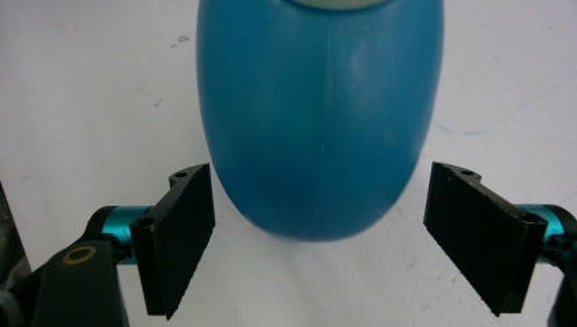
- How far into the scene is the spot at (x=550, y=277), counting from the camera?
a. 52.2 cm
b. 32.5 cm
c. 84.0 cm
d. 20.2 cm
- d.
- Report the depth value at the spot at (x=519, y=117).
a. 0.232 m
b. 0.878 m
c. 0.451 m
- a.
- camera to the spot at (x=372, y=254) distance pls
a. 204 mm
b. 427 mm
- a.
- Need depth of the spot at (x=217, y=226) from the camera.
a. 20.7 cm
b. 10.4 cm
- a.
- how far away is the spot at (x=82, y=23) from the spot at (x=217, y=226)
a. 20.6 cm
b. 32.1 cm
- a.
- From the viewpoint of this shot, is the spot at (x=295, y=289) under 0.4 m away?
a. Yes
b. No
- a.
